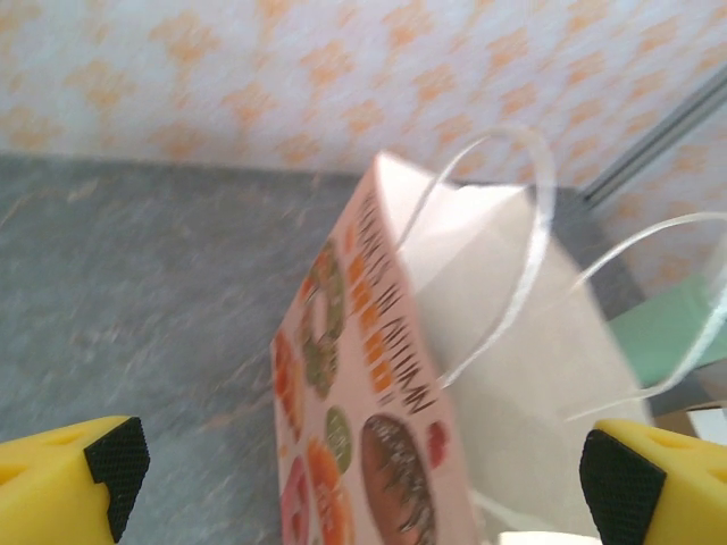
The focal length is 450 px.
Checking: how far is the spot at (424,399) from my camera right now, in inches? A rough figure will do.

8

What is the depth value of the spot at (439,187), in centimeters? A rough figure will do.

26

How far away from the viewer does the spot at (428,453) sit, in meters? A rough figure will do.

0.19

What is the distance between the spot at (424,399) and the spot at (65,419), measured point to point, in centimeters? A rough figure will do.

32

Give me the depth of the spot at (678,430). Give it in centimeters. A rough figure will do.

57

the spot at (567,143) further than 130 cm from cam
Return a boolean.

False

